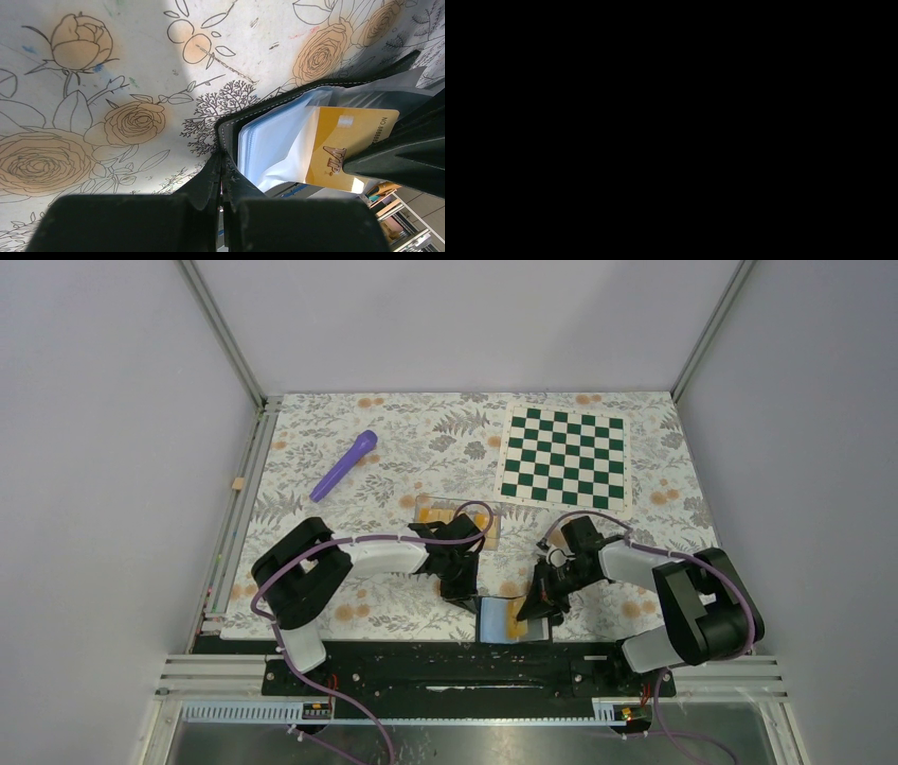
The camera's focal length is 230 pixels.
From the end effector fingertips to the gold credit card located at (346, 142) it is 90 mm.
